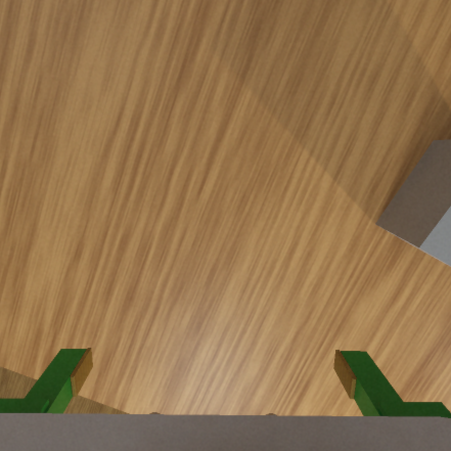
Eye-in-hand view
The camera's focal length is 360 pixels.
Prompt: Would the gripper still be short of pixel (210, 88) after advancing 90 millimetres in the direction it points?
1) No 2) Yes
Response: 2

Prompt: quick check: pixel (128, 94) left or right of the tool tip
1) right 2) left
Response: 2

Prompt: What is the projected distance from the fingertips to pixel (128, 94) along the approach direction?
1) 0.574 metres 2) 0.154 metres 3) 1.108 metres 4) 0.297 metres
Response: 2

